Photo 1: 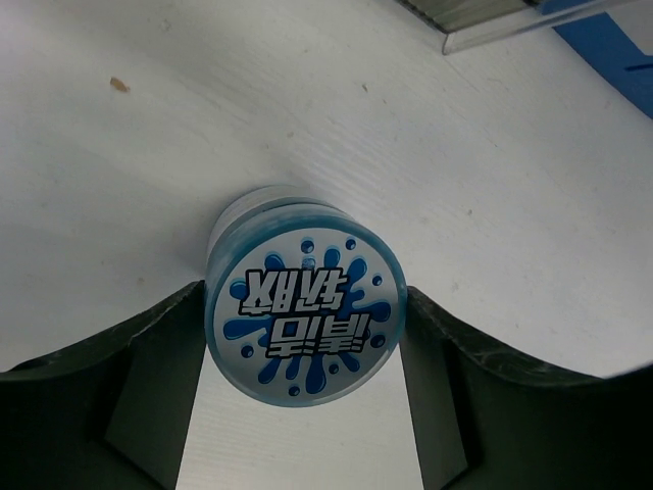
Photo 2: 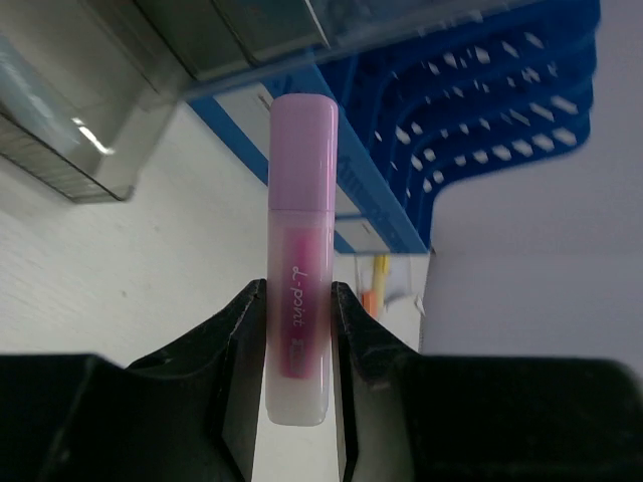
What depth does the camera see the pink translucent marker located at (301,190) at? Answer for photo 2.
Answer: about 13.5 cm
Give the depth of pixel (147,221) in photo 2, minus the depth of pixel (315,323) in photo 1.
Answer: 17.2 cm
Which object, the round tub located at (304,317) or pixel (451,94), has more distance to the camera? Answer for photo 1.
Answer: pixel (451,94)
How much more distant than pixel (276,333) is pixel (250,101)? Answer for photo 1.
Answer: about 4.8 cm
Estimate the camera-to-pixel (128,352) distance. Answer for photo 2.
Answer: about 28.4 cm
